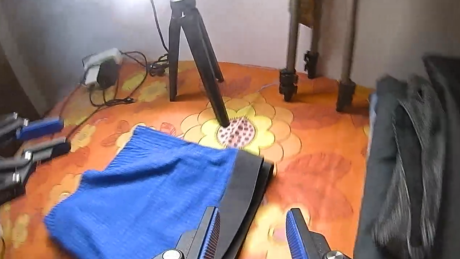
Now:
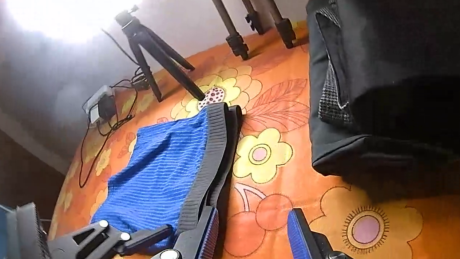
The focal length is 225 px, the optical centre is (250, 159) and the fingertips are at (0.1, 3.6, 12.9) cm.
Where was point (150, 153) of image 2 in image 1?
[146, 171]
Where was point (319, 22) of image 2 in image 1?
[396, 115]
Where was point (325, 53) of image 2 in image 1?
[394, 157]
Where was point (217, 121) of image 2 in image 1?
[246, 176]
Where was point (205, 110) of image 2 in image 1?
[233, 152]
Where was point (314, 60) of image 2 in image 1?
[379, 157]
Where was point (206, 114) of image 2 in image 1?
[233, 159]
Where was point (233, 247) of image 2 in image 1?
out of view
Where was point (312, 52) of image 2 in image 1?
[377, 144]
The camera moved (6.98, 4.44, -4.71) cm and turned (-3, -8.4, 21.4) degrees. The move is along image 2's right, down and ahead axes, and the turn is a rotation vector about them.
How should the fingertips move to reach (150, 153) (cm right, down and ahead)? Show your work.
Same point in image 1: (146, 171)
Lens distortion: small
With the camera's turn undone = (146, 171) rotated by (3, 8.4, -21.4) degrees = (192, 188)
Disparity in x = 192 - 150 = 42 px
Pixels from centre = 192 - 250 = -58 px
Depth = (focal length × move right - pixels from centre × move ahead) / disparity = (225 × 6.98 - (-58) × (-4.71)) / 42 = (1570.5 - 273.18) / 42 = 1297.32 / 42 = 30.9 cm
Right of the camera ≈ -14.7 cm
Down from the camera ≈ -0.8 cm
From the fingertips = (right, down, depth) - fingertips = (-14.7, -0.8, 30.9) - (0.1, 3.6, 12.9) = (-14.8, -4.4, 18.0) cm
Is that point where the fingertips would close? no
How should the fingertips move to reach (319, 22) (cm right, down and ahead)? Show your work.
Same point in image 1: (396, 115)
Lens distortion: too large to triangulate
Depth ≈ 20.9 cm
Right of the camera ≈ 7.8 cm
Down from the camera ≈ -15.3 cm
From the fingertips = (right, down, depth) - fingertips = (7.8, -15.3, 20.9) - (0.1, 3.6, 12.9) = (7.7, -18.9, 8.0) cm
Is that point where the fingertips would close? no
